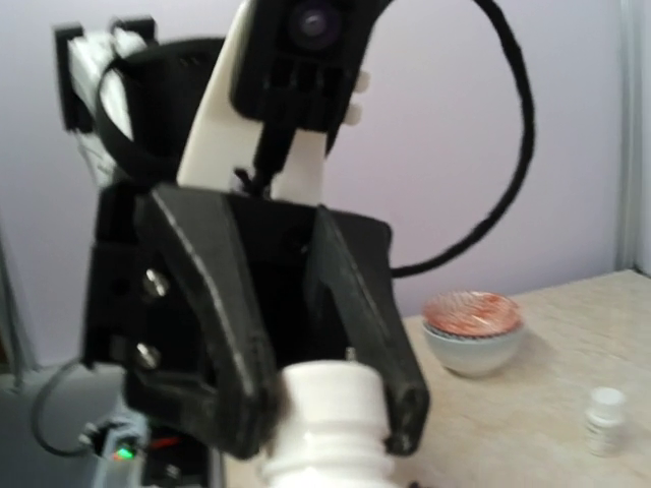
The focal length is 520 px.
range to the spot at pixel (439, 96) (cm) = 74.1
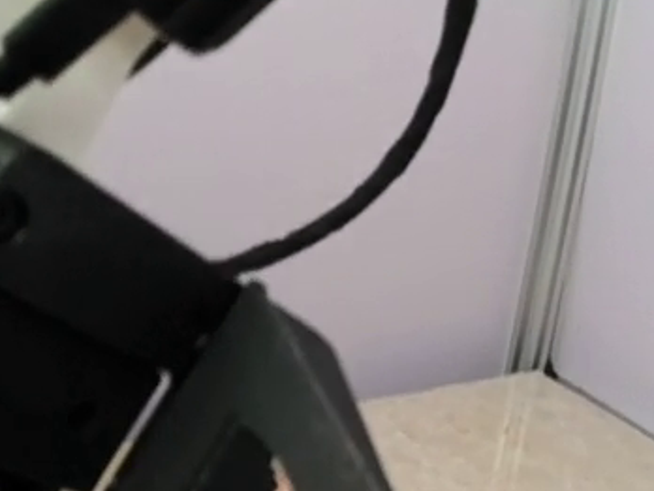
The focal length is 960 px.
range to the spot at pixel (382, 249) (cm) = 85.5
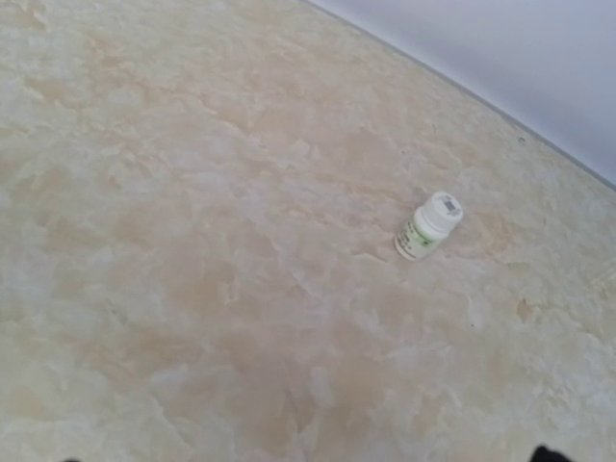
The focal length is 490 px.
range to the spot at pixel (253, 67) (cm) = 41.4
